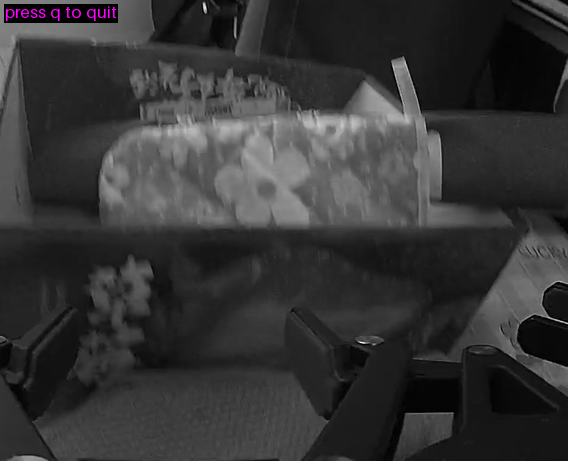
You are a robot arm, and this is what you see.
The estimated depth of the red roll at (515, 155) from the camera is 29 cm.
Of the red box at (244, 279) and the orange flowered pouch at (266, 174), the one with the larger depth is the orange flowered pouch.
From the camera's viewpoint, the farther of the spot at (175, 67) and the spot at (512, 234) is the spot at (175, 67).
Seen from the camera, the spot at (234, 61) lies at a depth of 40 cm.
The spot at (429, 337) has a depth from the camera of 33 cm.
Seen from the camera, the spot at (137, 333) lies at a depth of 23 cm.
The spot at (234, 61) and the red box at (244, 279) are 23 cm apart.
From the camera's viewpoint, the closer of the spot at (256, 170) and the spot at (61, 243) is the spot at (61, 243).
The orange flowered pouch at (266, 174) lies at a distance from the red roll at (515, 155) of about 15 cm.
